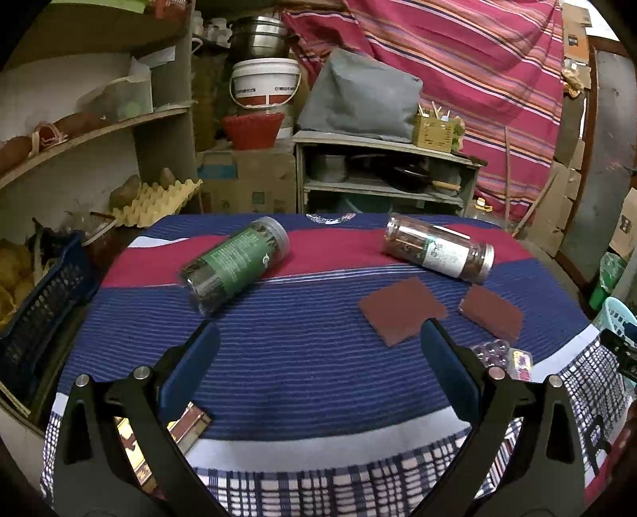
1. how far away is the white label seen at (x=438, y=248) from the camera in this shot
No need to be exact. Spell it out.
twenty-eight centimetres
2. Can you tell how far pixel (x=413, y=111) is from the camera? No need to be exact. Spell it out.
seventy-nine centimetres
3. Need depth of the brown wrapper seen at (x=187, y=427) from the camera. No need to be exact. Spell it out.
twelve centimetres
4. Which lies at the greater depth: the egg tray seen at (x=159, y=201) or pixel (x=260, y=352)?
the egg tray seen at (x=159, y=201)
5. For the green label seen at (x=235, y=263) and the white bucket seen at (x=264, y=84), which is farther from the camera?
the white bucket
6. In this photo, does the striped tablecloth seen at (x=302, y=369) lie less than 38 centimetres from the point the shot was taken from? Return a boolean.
true
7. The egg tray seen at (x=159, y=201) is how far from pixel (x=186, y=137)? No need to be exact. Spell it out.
twenty-three centimetres
